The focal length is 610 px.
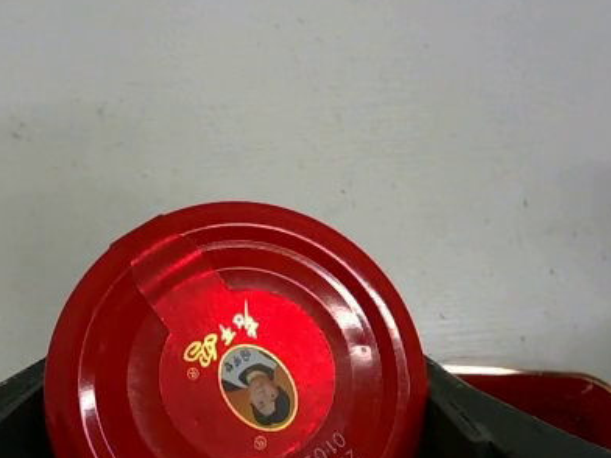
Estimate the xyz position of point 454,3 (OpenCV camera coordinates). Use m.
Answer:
(0.090, -0.137, 0.394)

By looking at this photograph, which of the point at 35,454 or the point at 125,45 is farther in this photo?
the point at 125,45

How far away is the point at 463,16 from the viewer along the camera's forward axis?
392 millimetres

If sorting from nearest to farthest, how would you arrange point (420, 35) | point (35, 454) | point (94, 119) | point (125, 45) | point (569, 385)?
point (35, 454) → point (569, 385) → point (94, 119) → point (125, 45) → point (420, 35)

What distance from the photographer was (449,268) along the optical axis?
322mm

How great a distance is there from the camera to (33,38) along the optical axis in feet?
1.08

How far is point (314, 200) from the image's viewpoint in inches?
12.68

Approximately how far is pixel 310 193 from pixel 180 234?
8.55 inches

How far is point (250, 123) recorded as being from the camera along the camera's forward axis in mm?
333

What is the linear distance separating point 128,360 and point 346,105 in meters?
0.27

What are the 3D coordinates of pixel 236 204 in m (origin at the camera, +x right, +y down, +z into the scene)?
(-0.013, -0.004, 0.113)

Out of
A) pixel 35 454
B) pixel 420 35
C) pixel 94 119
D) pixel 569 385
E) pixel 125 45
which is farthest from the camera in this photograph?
pixel 420 35

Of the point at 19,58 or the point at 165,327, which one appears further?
the point at 19,58

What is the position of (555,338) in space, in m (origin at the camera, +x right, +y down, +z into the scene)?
(0.128, 0.057, 0.317)

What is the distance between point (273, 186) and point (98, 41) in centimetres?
12.7

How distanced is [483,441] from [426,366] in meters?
0.03

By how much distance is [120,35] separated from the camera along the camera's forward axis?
339 mm

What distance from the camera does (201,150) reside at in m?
0.32

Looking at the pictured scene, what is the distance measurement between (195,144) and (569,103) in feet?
0.73

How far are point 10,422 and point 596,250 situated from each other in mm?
326

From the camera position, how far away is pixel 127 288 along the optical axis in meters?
0.10

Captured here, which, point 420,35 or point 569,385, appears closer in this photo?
point 569,385

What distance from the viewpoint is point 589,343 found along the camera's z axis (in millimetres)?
320
